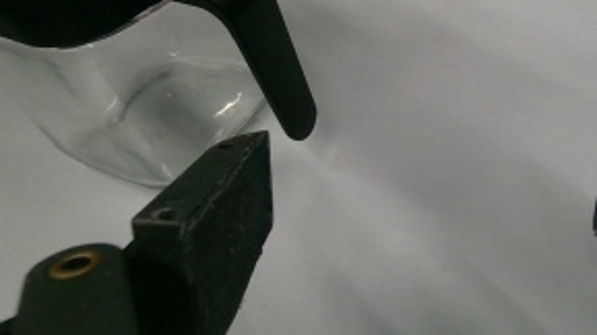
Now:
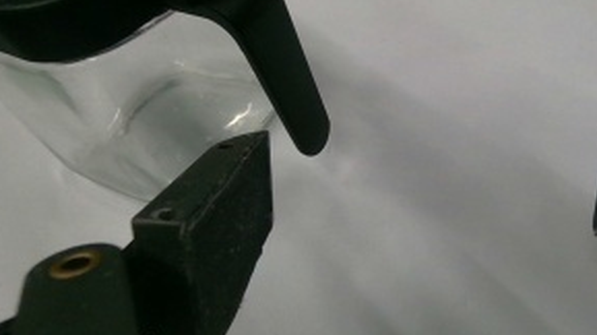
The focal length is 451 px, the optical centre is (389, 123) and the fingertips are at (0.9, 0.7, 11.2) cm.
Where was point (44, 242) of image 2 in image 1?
[40, 227]
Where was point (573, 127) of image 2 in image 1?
[564, 120]
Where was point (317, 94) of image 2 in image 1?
[305, 84]
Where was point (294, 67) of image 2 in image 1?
[284, 58]
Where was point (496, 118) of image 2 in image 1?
[484, 109]
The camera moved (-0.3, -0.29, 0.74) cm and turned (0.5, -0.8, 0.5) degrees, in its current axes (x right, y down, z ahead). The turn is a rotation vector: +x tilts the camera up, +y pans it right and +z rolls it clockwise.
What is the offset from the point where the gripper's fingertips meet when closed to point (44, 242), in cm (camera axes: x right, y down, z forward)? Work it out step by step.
Same point in image 1: (40, 227)
Lens distortion: small, but the shift is too small to rely on once the turn is undone
Estimated depth ≈ 14.8 cm
Right of the camera ≈ -11.5 cm
Down from the camera ≈ 4.0 cm
From the fingertips = (right, down, depth) − fingertips = (-11.5, 4.0, 14.8) − (0.9, 0.7, 11.2) = (-12.4, 3.3, 3.6) cm
Between the fingers? no
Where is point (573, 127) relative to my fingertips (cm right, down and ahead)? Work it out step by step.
Same point in image 1: (564, 120)
Lens distortion: small
Without the rotation = (564, 120) rotated by (-0.5, 0.8, -0.5) degrees = (571, 122)
Parallax in y = 122 − 127 = -5 px, too small to triangulate
Estimated depth ≈ 16.8 cm
Right of the camera = (x − centre x) × depth / focal length = (573 − 389) × 16.8 / 451 = 6.9 cm
Down from the camera = (y − centre y) × depth / focal length = (127 − 123) × 16.8 / 451 = 0.1 cm
From the fingertips = (right, down, depth) − fingertips = (6.9, 0.1, 16.8) − (0.9, 0.7, 11.2) = (6.0, -0.6, 5.6) cm
Between the fingers? no
